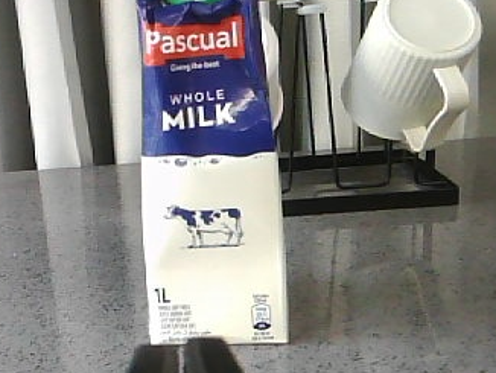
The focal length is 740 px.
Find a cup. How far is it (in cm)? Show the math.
Location: (403, 92)
Edges: (360, 39), (468, 85)
Size in the image = √((468 − 360)² + (85 − 39)²) = 117 px
Actual size ≈ 8.6 cm
Distance from the camera = focal length × actual size ÷ size in the image = 740 × 8.6 ÷ 117 = 54.4 cm
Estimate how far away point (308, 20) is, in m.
0.734
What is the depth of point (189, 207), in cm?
37.0
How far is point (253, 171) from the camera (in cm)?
36.3
